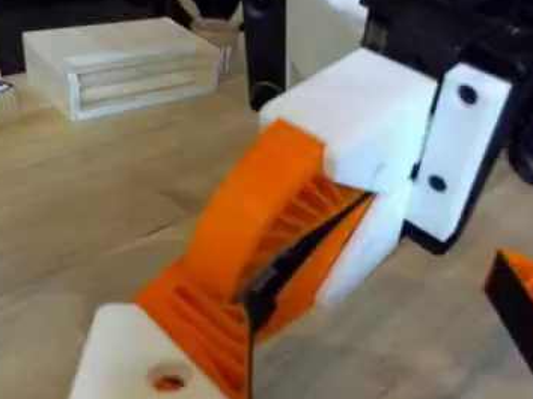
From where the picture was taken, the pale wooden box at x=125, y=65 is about 59.5cm away.
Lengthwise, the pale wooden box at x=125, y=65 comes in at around 21.2cm.
